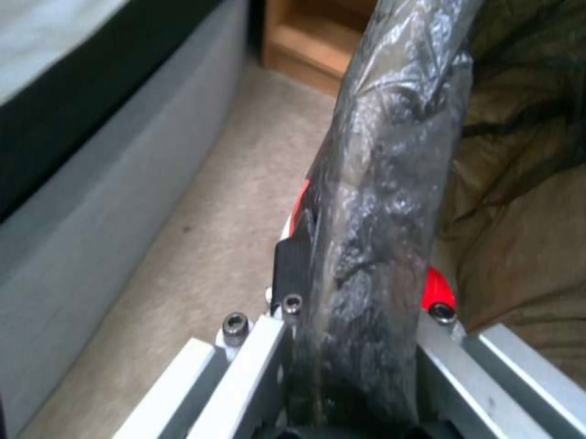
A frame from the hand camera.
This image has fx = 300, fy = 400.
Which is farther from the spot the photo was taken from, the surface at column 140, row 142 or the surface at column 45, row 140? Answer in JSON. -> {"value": "surface at column 140, row 142"}
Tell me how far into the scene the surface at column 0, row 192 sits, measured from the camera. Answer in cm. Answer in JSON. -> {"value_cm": 29.0}
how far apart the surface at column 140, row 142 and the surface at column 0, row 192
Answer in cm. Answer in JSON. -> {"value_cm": 15.6}
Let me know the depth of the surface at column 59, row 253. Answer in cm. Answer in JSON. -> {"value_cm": 33.2}
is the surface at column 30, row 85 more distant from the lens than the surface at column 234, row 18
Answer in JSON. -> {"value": false}
